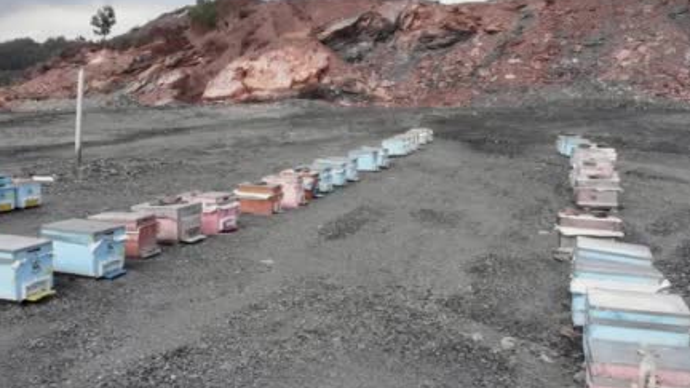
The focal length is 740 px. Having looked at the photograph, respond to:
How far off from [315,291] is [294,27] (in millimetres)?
37438

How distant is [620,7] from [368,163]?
1087 inches

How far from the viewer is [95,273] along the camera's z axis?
851 centimetres

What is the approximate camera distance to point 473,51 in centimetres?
4072

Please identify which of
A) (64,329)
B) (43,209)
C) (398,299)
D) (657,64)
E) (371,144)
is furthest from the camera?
(657,64)

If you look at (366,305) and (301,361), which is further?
(366,305)

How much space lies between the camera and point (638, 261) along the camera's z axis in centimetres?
787

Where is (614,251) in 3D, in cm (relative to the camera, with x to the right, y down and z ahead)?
(293, 63, 805)

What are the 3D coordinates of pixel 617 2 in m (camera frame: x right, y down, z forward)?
(14.92, -10.50, 40.58)

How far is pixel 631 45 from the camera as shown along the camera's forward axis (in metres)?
36.9

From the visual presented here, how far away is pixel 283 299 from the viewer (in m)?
8.34

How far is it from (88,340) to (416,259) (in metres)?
4.99

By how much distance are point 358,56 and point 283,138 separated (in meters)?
17.7

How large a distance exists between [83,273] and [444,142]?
17841 millimetres

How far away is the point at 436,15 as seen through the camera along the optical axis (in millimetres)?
43053

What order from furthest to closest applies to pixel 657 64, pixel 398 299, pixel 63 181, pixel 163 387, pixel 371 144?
pixel 657 64, pixel 371 144, pixel 63 181, pixel 398 299, pixel 163 387

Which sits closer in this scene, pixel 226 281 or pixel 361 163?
pixel 226 281

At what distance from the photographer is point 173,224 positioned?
34.6 feet

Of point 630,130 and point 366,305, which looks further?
point 630,130

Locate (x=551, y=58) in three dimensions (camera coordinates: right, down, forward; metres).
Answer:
(10.69, -7.01, 38.22)

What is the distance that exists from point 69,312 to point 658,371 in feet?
18.3

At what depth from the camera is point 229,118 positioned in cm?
3083

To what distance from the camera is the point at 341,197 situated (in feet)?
50.0
